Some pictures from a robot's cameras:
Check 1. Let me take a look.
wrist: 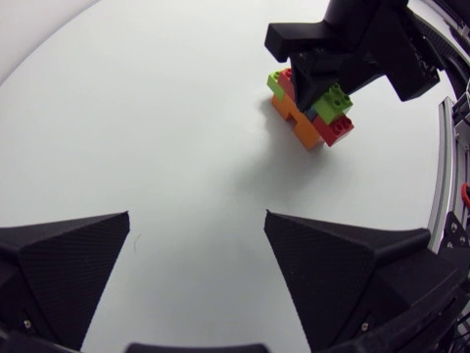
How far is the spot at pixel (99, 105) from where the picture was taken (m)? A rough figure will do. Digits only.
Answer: 0.26
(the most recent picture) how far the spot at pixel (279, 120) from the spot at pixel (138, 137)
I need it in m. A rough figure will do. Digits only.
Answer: 0.18
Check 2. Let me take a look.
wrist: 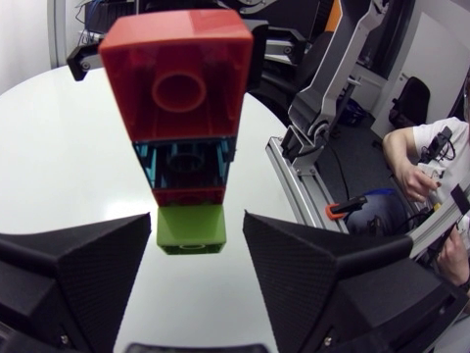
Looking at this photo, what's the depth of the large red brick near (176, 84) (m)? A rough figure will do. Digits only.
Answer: 0.05
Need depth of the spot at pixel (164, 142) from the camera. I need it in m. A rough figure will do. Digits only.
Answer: 0.06
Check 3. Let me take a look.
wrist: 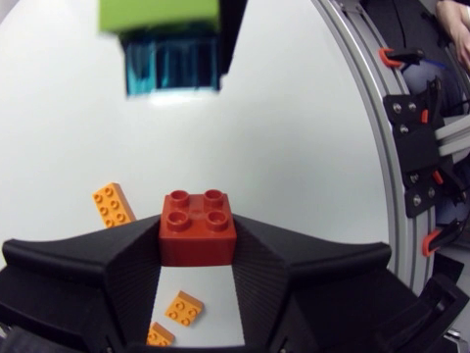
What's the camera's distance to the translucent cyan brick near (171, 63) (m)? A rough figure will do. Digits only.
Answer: 0.06
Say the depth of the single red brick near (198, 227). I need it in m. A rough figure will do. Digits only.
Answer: 0.09
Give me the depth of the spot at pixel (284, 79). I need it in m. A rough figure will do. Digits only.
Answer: 0.27
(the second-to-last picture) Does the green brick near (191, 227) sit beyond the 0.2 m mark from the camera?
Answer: No
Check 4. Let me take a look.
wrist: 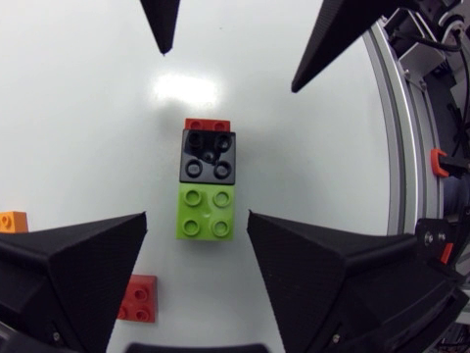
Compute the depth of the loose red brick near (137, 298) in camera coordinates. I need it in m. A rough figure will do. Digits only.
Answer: 0.12
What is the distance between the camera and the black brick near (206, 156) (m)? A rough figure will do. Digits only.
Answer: 0.12
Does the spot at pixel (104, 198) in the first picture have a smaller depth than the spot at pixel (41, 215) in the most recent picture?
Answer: No
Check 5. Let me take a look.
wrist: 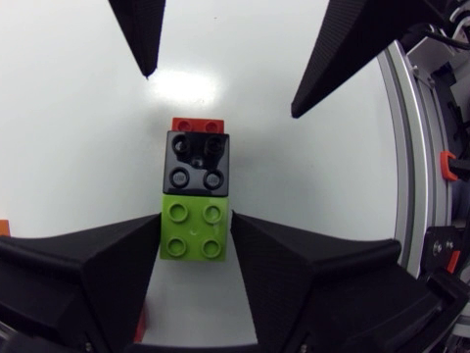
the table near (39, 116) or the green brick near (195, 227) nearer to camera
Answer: green brick
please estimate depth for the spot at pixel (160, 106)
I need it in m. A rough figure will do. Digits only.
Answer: 0.14
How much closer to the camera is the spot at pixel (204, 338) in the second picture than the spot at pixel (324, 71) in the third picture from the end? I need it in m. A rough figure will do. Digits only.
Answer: 0.04
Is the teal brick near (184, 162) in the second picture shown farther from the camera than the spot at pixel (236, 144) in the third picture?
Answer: No
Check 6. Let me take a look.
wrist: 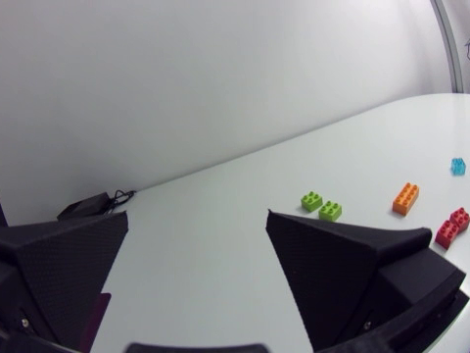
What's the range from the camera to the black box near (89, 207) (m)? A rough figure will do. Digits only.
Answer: 0.70
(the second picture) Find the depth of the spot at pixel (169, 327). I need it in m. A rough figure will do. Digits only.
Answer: 0.23
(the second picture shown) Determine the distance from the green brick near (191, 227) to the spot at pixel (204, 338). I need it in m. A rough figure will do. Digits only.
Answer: 0.23
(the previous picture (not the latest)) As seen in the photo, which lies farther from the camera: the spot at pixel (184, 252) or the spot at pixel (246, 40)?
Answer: spot at pixel (246, 40)
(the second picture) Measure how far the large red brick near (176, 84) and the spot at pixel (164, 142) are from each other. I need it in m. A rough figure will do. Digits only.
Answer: 0.02
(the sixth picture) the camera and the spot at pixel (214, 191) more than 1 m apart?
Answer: No
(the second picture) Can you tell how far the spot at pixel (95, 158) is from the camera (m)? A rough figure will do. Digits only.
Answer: 0.37
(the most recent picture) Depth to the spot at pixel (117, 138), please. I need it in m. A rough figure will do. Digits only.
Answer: 0.75
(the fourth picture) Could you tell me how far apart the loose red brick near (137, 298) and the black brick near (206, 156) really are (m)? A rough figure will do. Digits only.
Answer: 0.10
